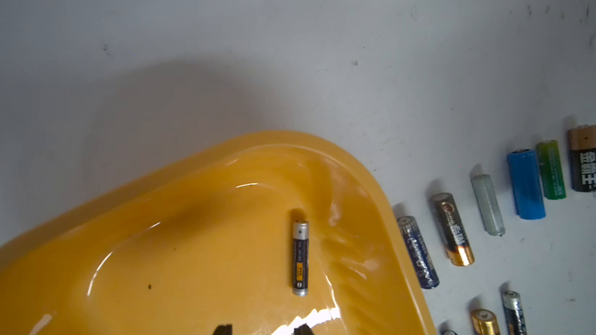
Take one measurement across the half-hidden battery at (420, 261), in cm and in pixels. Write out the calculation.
True span ≈ 5.1 cm
Edges: (404, 216), (431, 288)
Apparent span = √((431 − 404)² + (288 − 216)²) = 77 px
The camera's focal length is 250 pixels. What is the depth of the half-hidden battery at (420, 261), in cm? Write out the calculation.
Distance from the camera = focal length × true span ÷ apparent span = 250 × 5.1 ÷ 77 = 16.6 cm
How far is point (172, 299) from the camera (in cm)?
14.3
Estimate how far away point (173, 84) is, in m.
0.142
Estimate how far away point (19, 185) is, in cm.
13.0
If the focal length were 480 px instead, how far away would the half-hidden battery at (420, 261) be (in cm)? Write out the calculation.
Distance from the camera = focal length × true span ÷ apparent span = 480 × 5.1 ÷ 77 = 31.8 cm
